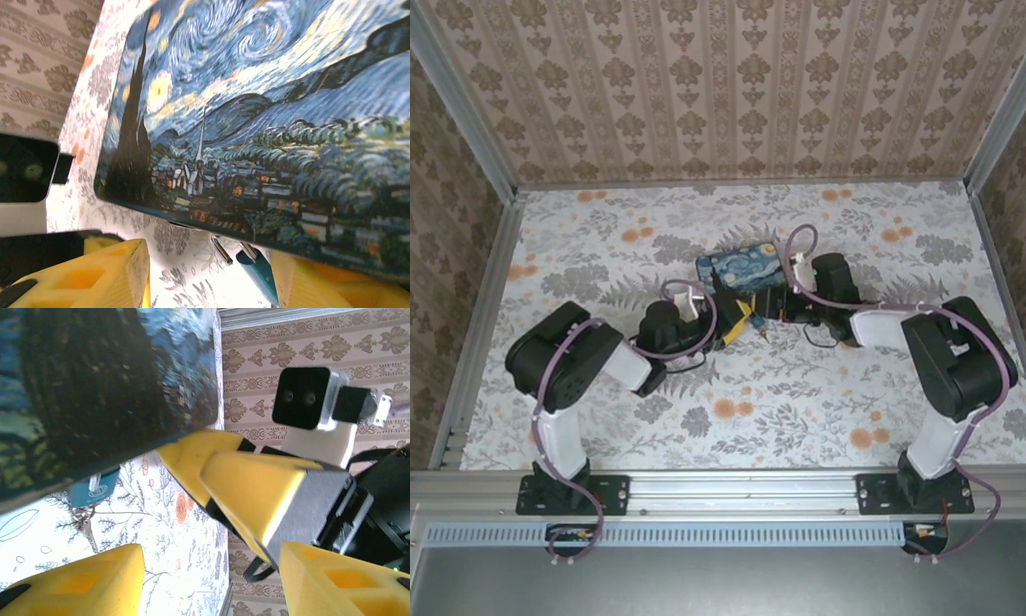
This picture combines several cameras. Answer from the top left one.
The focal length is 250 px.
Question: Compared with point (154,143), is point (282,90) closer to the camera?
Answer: yes

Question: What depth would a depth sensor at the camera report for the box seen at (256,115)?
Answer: 80 mm

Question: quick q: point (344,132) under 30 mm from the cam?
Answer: no

